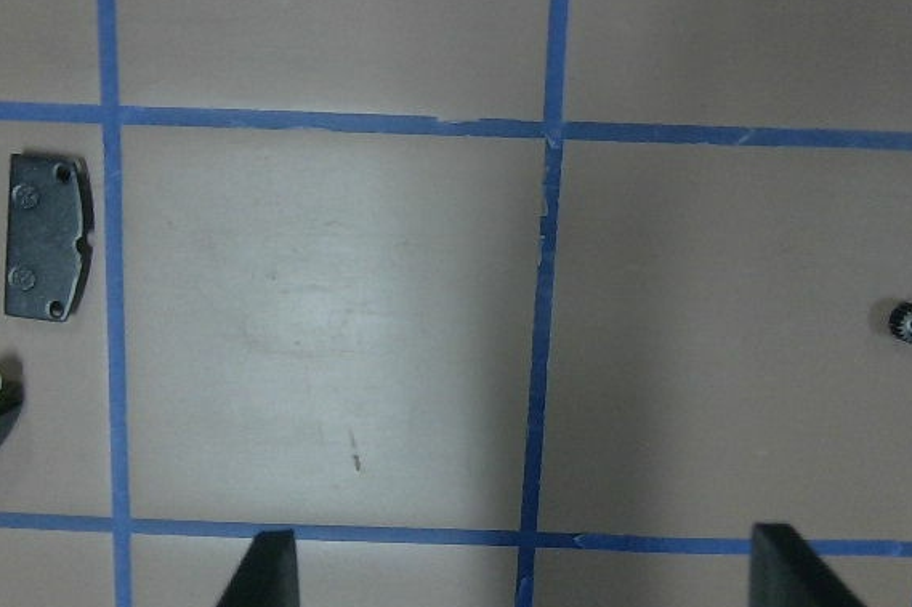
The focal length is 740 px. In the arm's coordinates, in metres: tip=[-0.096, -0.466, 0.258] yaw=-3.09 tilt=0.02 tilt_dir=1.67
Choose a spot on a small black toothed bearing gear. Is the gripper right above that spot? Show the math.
Small black toothed bearing gear: pixel (911, 324)
Spot straight below the gripper: (486, 314)
Offset right in the image ≈ 0.239 m
Offset up in the image ≈ -0.010 m
Image right, in the arm's axes = (cos(yaw), sin(yaw)) = (cos(-3.09), sin(-3.09)) = (-0.999, -0.052)
Image up, in the arm's axes = (-sin(yaw), cos(yaw)) = (0.052, -0.999)
Move = offset right * image right + offset up * image up = 0.239 * (-0.999, -0.052) + (-0.010) * (0.052, -0.999) = (-0.239, -0.002) m
Target = tip + move = (-0.096, -0.466) + (-0.239, -0.002) = (-0.335, -0.468) m
Distance to move = sqrt((-0.239)^2 + (-0.002)^2) = 0.239 m
Lined up (within 0.02 m)? 0.239 >= 0.02, so no
